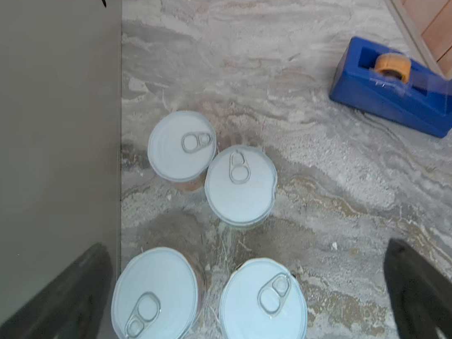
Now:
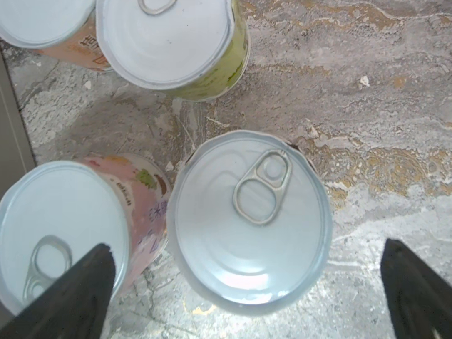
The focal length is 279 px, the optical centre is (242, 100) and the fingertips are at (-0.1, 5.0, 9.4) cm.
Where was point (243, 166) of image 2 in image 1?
[265, 278]
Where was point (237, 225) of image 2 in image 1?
[257, 312]
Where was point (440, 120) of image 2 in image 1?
[374, 283]
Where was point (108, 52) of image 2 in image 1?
[208, 195]
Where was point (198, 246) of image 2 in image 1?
[233, 320]
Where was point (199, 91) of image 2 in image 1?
[243, 226]
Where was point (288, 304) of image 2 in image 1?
out of view
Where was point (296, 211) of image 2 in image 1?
[289, 312]
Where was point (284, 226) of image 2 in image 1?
[282, 320]
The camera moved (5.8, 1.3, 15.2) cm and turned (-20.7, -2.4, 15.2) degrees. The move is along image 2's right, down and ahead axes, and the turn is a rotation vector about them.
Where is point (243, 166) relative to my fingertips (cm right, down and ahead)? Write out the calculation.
Same point in image 1: (265, 278)
Lens distortion: small
Corrected for the turn = (265, 278) rotated by (20.7, 2.4, -15.2) degrees = (301, 149)
Shift in x = 301 − 243 = 58 px
Pixels from centre = 301 − 242 = 59 px
Depth = (focal length × move right − pixels from centre × move ahead) / shift = (279 × 5.8 − 59 × 15.2) / 58 = (1618.2 − 896.8) / 58 = 721.4 / 58 = 12.4 cm
Right of the camera ≈ 0.0 cm
Down from the camera ≈ 2.8 cm
From the fingertips = (right, down, depth) − fingertips = (0.0, 2.8, 12.4) − (-0.1, 5.0, 9.4) = (0.1, -2.2, 3.0) cm
Between the fingers? no
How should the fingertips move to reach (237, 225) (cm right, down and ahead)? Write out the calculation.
Same point in image 1: (257, 312)
Lens distortion: small
Corrected for the turn = (257, 312) rotated by (20.7, 2.4, -15.2) degrees = (300, 174)
Shift in x = 300 − 237 = 63 px
Pixels from centre = 300 − 242 = 58 px
Depth = (focal length × move right − pixels from centre × move ahead) / shift = (279 × 5.8 − 58 × 15.2) / 63 = (1618.2 − 881.6) / 63 = 736.6 / 63 = 11.7 cm
Right of the camera ≈ -0.2 cm
Down from the camera ≈ 4.9 cm
From the fingertips = (right, down, depth) − fingertips = (-0.2, 4.9, 11.7) − (-0.1, 5.0, 9.4) = (-0.1, -0.1, 2.3) cm
Between the fingers? no
